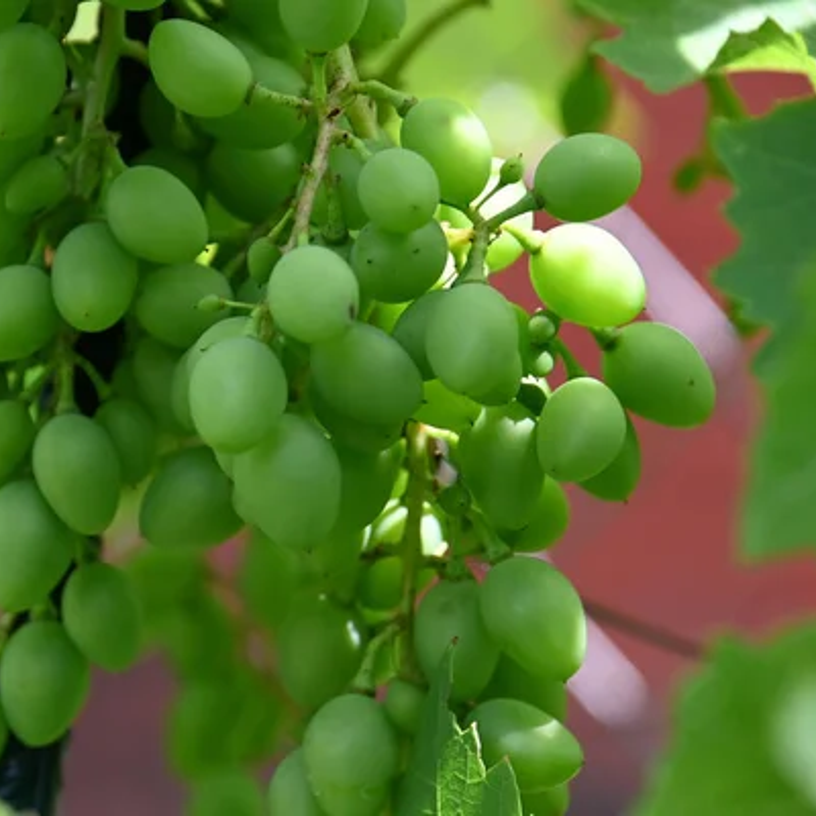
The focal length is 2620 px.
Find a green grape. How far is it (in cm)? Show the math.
Position in the image: (21, 547)
Endpoints: (17, 610), (25, 480)
Apparent size = √((25 − 17)² + (610 − 480)²) = 130 px
Physical size ≈ 1.9 cm
Distance = focal length × physical size / apparent size = 2620 × 1.9 / 130 = 38.3 cm
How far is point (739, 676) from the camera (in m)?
0.254
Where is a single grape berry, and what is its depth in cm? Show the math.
Position in the image: (588, 276)
Endpoints: (541, 245), (641, 311)
Apparent size = √((641 − 541)² + (311 − 245)²) = 120 px
Physical size ≈ 1.6 cm
Distance = focal length × physical size / apparent size = 2620 × 1.6 / 120 = 34.9 cm
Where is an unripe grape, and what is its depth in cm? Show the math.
Position in the image: (535, 617)
Endpoints: (498, 564), (574, 674)
Apparent size = √((574 − 498)² + (674 − 564)²) = 134 px
Physical size ≈ 1.8 cm
Distance = focal length × physical size / apparent size = 2620 × 1.8 / 134 = 35.2 cm
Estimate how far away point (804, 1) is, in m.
0.365
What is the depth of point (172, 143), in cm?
40.0
